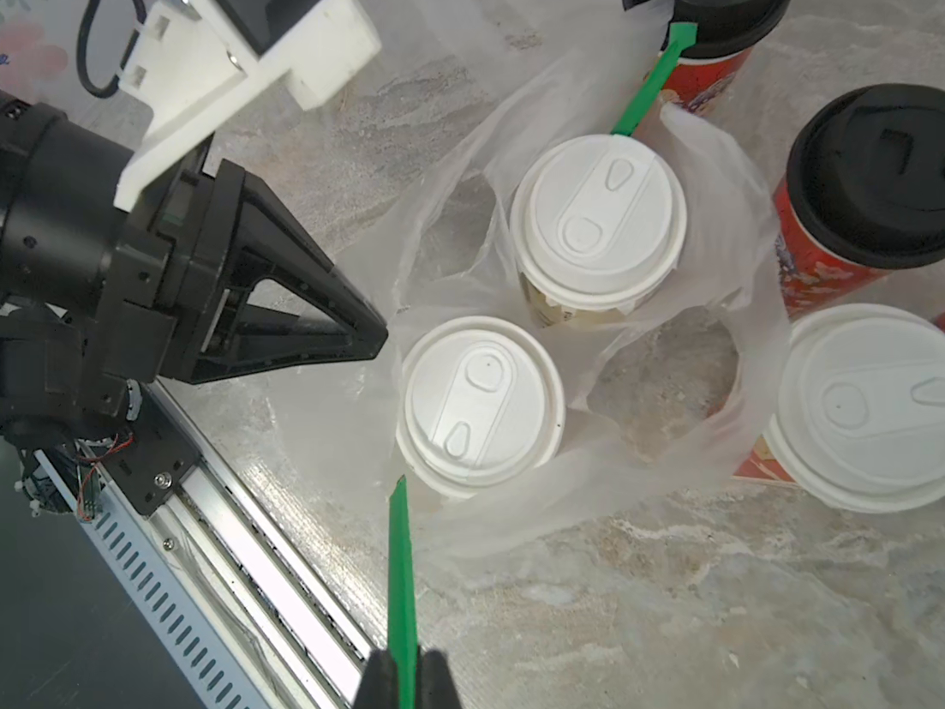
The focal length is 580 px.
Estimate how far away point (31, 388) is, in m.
0.41
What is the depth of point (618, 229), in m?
0.29
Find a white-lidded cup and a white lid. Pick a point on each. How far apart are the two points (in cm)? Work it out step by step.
White-lidded cup: at (481, 421), depth ~ 28.8 cm
White lid: at (601, 217), depth ~ 29.7 cm
Gap in the image plane ~ 11.6 cm
Depth gap = 29.7 - 28.8 = 0.9 cm
Total distance = sqrt(gap in the image plane**2 + depth gap**2) = sqrt(11.6**2 + 0.9**2) = 11.6 cm
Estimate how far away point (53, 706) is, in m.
0.48
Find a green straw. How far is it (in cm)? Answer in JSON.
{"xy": [669, 57], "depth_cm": 27.8}
